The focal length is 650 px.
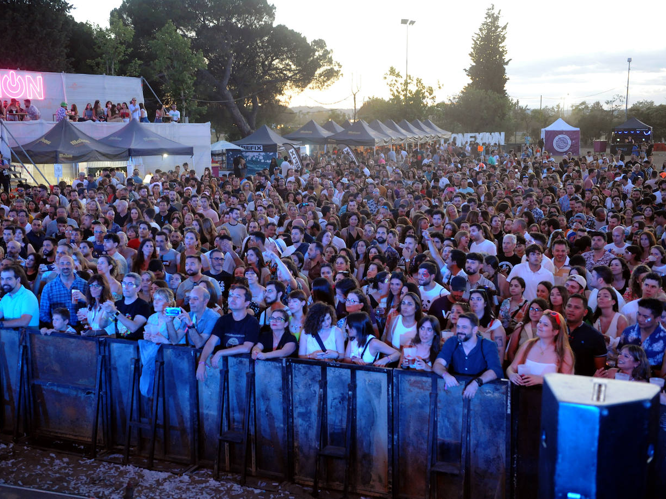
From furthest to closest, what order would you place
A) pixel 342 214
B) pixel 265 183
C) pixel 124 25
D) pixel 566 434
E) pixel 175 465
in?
pixel 124 25 → pixel 265 183 → pixel 342 214 → pixel 175 465 → pixel 566 434

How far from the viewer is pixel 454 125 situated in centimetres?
6041

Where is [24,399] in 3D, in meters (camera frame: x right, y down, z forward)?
(-3.06, 1.49, 6.38)

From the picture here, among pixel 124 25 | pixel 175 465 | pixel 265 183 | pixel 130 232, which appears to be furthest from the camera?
pixel 124 25

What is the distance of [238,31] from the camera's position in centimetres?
4744

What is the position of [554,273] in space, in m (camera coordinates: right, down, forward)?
(2.79, 0.30, 8.26)

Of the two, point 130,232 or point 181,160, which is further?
point 181,160

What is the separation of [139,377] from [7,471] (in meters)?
1.40

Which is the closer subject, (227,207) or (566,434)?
(566,434)

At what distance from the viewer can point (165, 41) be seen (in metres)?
35.7

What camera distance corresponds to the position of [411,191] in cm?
1635

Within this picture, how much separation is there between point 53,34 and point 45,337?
34.7m

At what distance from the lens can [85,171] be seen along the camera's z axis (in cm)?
2335

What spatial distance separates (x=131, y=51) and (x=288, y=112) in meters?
15.7

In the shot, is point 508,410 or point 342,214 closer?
point 508,410

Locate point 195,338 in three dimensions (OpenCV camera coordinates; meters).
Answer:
(-1.25, 0.81, 5.86)

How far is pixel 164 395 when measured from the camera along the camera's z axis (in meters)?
5.83

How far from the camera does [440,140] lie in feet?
142

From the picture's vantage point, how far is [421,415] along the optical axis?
16.7 ft

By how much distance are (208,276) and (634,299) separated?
189 inches

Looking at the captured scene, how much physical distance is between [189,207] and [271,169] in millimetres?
11839

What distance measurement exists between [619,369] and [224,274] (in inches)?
182

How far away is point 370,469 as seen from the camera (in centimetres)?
530
